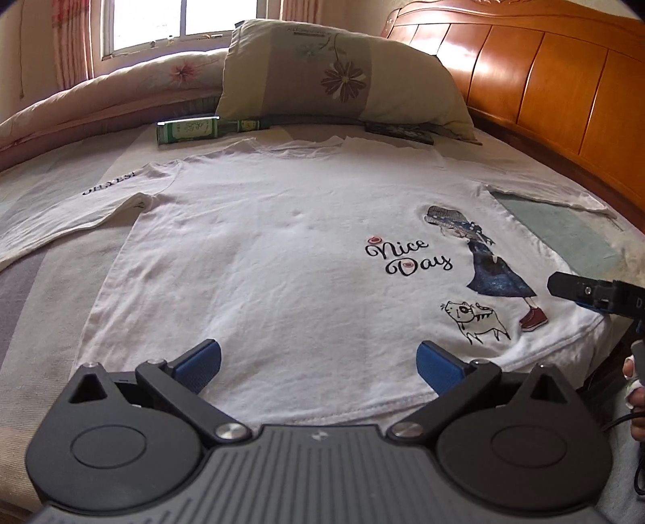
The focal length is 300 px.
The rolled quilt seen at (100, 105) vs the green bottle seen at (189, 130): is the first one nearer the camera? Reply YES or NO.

NO

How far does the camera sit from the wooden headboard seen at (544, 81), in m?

0.597

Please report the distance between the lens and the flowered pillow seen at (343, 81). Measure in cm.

59.3

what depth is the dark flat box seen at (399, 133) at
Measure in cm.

61.9

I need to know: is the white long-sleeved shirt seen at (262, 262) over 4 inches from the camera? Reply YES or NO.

YES

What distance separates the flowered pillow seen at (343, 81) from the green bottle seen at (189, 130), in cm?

36.1

